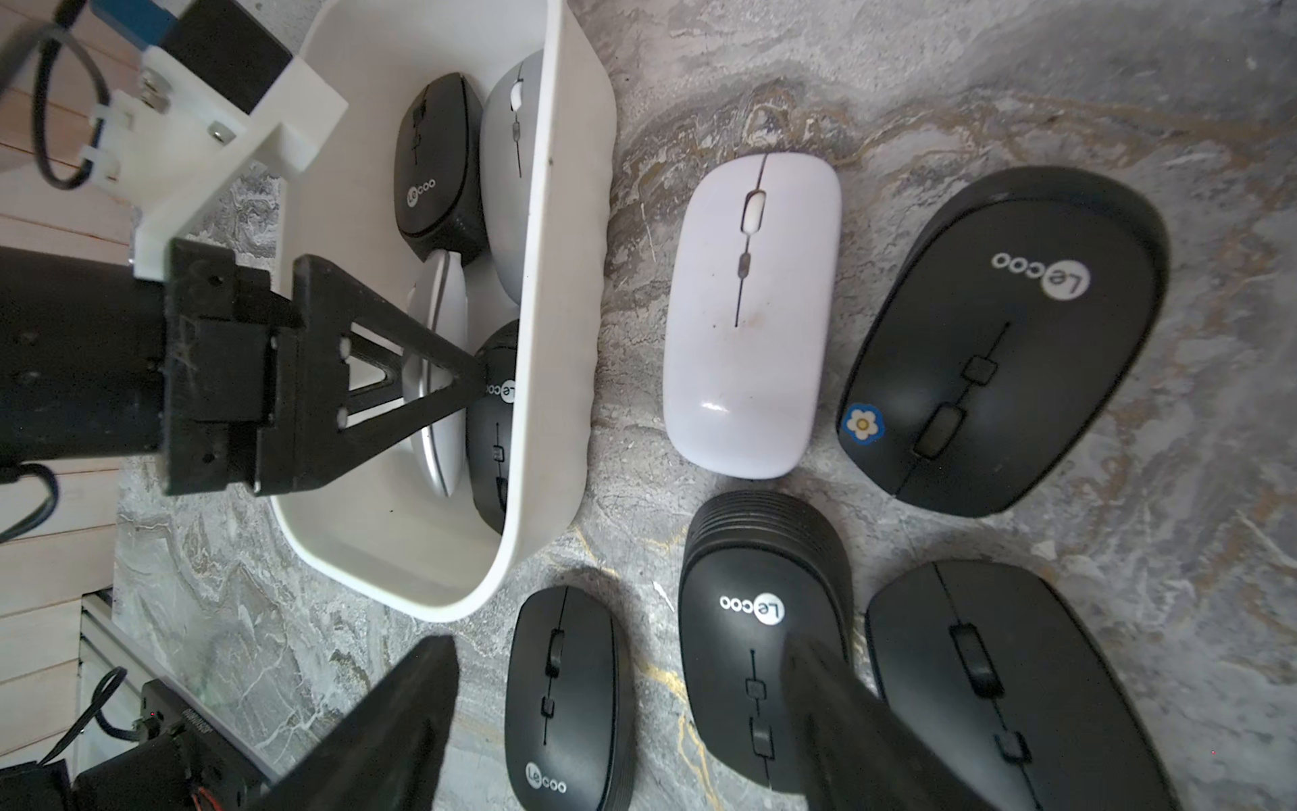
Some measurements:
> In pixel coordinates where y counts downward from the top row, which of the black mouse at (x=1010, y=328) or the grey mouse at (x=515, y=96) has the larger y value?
the black mouse
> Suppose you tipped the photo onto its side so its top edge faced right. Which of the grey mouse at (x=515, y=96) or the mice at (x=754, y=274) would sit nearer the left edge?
the mice
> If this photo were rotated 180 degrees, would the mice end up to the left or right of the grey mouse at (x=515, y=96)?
left
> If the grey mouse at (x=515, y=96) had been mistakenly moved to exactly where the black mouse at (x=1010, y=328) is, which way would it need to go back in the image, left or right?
left
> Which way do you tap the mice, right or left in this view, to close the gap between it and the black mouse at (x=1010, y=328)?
right
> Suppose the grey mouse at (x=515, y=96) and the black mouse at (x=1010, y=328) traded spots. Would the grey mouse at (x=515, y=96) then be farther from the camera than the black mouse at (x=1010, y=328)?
no
